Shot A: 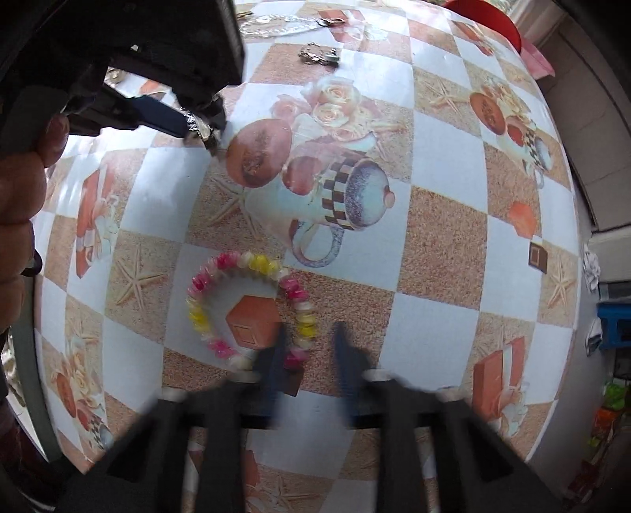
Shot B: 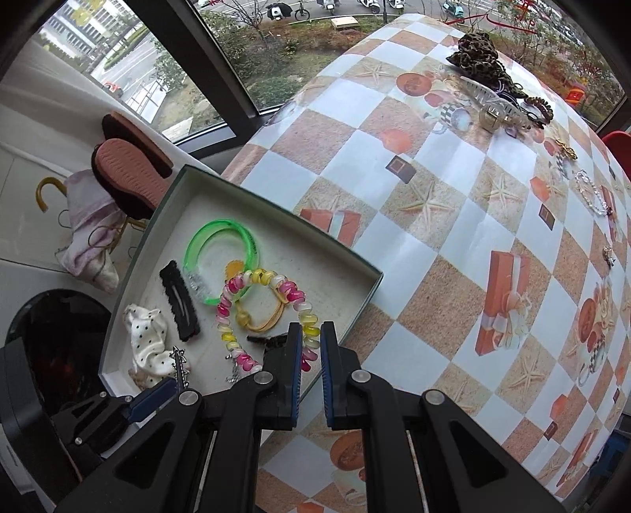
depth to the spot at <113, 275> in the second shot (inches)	15.7
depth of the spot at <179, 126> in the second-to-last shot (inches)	5.1
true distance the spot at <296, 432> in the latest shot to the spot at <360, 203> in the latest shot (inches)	8.4
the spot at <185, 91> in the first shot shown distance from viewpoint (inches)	3.3
